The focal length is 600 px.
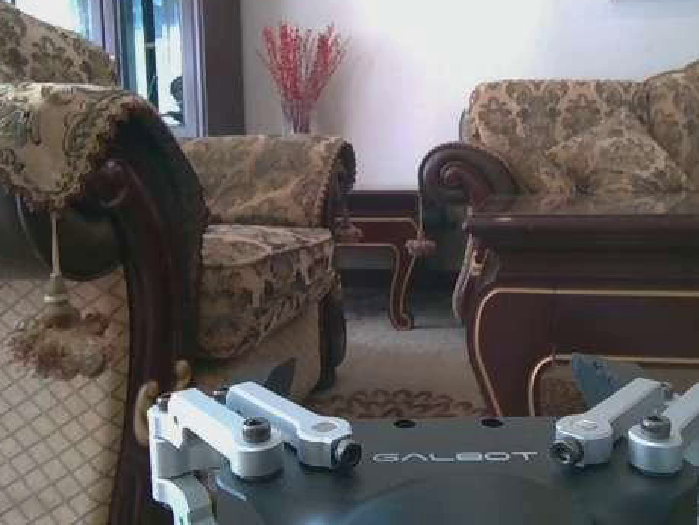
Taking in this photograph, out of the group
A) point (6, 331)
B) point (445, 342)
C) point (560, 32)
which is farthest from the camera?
point (560, 32)

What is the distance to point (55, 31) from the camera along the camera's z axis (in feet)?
4.79

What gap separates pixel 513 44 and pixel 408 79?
506mm

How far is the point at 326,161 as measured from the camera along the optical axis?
146.6 centimetres

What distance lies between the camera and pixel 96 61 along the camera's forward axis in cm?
157.6

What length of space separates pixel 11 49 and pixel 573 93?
6.334 feet

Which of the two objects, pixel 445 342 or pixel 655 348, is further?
pixel 445 342

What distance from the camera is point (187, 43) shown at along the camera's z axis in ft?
8.46

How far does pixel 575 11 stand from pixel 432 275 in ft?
4.44

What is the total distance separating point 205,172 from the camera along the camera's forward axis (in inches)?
58.84

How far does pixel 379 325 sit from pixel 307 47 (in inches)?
55.75

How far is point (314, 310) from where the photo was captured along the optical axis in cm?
144.5

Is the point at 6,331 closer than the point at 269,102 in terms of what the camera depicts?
Yes

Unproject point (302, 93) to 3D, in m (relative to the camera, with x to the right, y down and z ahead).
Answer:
(-0.213, -0.779, 2.733)

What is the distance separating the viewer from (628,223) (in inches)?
28.09

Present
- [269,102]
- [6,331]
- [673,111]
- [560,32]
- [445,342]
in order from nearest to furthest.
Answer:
[6,331] → [445,342] → [673,111] → [560,32] → [269,102]

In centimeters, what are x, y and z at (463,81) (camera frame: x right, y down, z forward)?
(52.9, -84.4, 270.0)

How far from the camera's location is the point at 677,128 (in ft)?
7.30

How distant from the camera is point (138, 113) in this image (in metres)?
0.67

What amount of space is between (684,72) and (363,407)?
1.95 metres

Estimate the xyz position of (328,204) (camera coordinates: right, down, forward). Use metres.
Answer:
(-0.048, -0.140, 1.431)

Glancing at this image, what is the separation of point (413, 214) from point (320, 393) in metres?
0.75

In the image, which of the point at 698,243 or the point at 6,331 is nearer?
the point at 698,243
